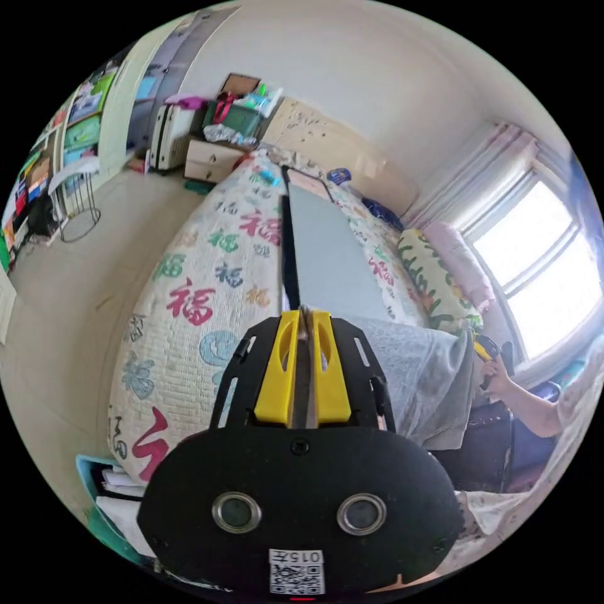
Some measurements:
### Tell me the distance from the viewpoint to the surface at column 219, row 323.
459 mm

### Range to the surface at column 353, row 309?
754 mm

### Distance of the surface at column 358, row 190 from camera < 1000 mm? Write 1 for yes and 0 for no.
0

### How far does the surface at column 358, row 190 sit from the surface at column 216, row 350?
2726 mm

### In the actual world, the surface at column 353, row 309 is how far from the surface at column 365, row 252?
628 mm

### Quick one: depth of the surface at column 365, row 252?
1182 mm

